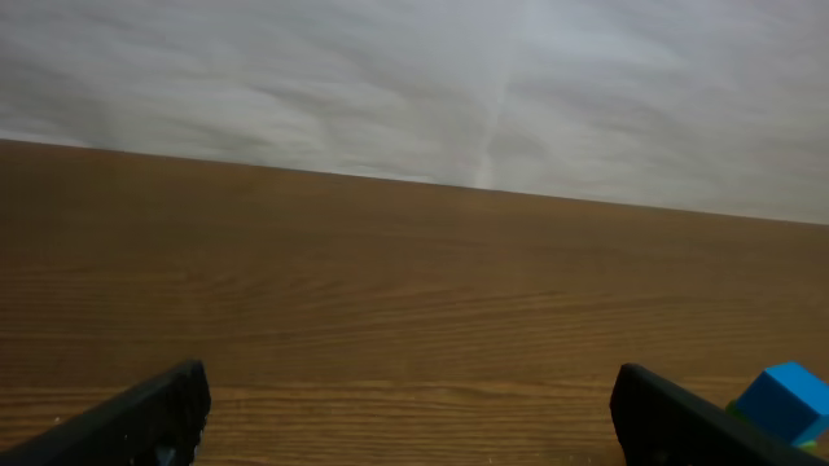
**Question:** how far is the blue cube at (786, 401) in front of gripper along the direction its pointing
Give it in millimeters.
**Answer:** Around 85 mm to go.

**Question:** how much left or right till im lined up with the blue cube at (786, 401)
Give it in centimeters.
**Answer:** About 19.0 cm right.

